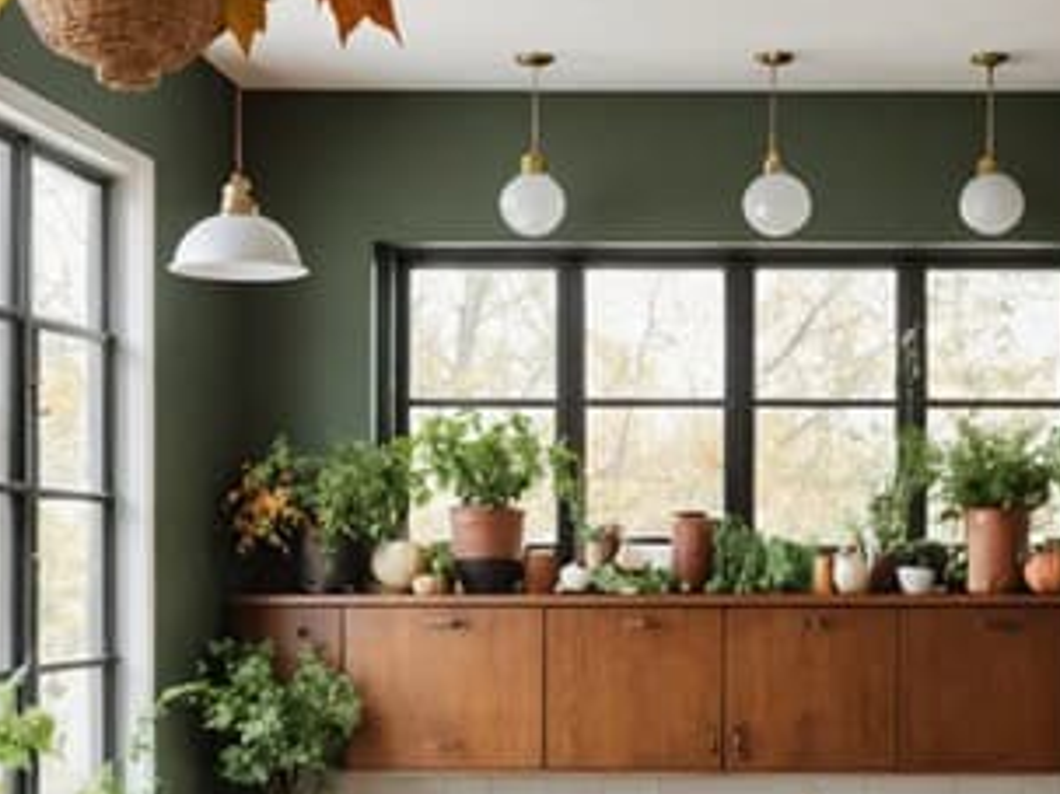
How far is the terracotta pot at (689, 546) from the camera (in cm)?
621.5
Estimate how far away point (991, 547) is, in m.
6.176
